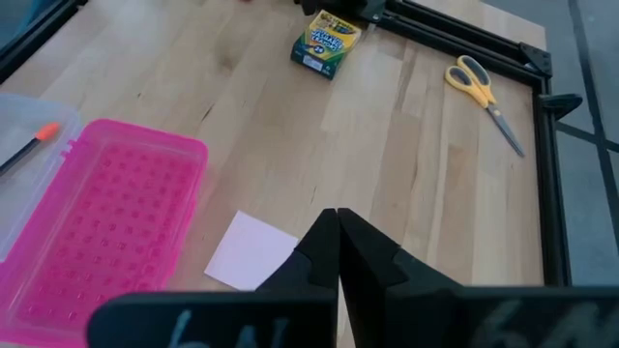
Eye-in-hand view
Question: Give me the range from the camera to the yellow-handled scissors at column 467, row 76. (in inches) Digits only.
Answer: 20.5

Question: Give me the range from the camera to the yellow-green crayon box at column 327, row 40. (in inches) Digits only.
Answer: 18.2

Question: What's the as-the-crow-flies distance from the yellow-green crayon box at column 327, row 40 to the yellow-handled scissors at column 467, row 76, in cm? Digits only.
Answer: 24.8

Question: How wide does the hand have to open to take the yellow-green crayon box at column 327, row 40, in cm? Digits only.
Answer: 7.2

